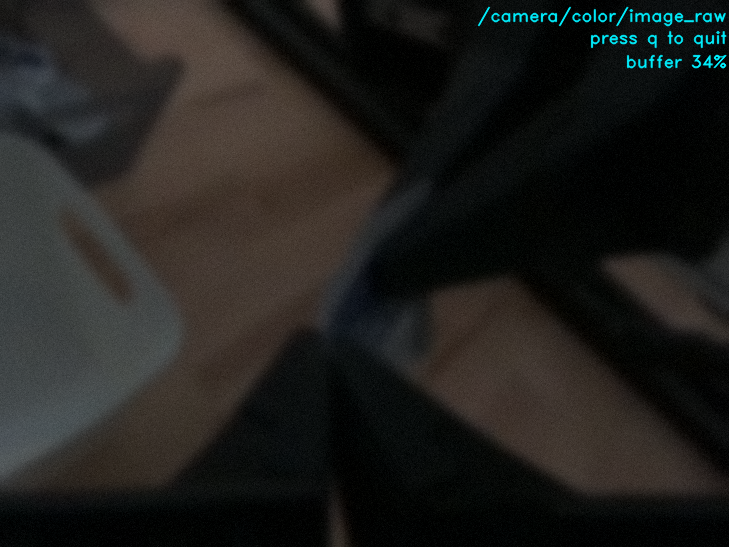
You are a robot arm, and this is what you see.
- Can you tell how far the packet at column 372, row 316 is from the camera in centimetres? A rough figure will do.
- I'd estimate 13 cm.
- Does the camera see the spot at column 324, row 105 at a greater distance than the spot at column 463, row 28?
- yes
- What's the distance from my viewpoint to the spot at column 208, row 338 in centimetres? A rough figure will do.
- Depth: 36 cm.
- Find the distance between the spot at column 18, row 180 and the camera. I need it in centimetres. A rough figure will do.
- About 28 cm from the camera.
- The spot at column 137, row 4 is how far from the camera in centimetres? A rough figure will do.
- Maybe 51 cm.
